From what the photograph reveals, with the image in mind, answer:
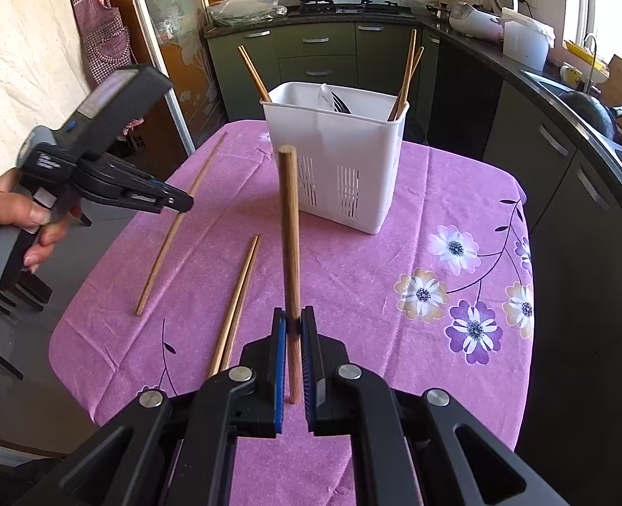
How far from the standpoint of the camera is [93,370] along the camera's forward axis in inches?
10.02

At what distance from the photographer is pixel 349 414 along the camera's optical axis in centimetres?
6.7

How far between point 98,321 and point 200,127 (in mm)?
1410

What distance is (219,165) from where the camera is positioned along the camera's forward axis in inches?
18.23

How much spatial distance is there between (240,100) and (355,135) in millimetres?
1749

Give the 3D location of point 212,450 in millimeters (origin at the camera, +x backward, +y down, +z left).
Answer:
(-46, 41, 19)

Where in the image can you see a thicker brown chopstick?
(289, 221)

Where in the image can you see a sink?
[591, 129]

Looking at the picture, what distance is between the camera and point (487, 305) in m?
0.280

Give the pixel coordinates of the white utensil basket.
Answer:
(337, 166)

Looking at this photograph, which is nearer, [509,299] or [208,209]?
[509,299]

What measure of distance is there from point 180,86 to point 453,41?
1.325 metres

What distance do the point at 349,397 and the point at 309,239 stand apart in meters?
0.287

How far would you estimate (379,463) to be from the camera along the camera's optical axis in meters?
0.045

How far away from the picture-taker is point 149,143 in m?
1.305

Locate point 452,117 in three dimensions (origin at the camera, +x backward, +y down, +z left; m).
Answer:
(-1.148, -0.647, -0.696)

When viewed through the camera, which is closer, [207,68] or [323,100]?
[323,100]

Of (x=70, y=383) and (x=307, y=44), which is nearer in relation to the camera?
(x=70, y=383)

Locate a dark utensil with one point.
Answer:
[339, 104]

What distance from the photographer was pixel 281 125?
0.893ft

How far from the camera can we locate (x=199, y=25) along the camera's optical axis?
1199 millimetres
